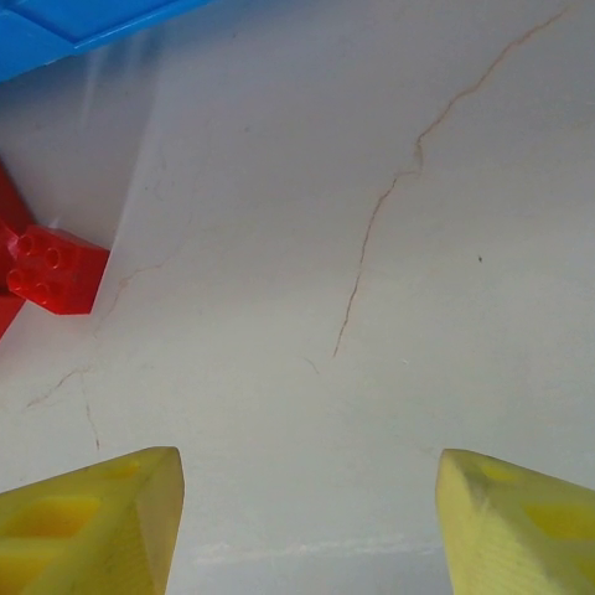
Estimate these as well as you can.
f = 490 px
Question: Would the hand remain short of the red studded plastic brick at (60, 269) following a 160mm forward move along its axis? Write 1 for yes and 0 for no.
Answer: 0

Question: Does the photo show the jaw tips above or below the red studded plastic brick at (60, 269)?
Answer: below

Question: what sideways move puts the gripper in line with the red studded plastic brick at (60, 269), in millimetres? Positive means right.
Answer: -106

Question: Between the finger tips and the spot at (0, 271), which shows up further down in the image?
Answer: the finger tips

